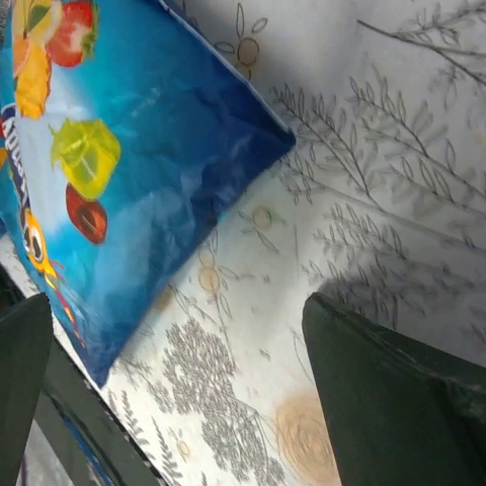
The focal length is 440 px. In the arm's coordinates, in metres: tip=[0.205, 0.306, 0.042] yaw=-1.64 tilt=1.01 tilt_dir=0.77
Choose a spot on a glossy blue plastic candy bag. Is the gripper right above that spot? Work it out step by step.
Glossy blue plastic candy bag: at (144, 132)
Spot straight below the gripper: (250, 277)
Gap right in the image: about -0.023 m
Gap up in the image: about 0.056 m
Image right, in the arm's axes = (cos(yaw), sin(yaw)) = (cos(-1.64), sin(-1.64)) = (-0.069, -0.998)
Image up, in the arm's axes = (-sin(yaw), cos(yaw)) = (0.998, -0.069)
Move = gap right * image right + gap up * image up = -0.023 * (-0.069, -0.998) + 0.056 * (0.998, -0.069) = (0.057, 0.019) m
New position = tip + move = (0.205, 0.306) + (0.057, 0.019) = (0.262, 0.325) m
Distance to move = sqrt(0.057^2 + 0.019^2) = 0.060 m
Lined up (within 0.02 m)? 0.060 >= 0.02, so no
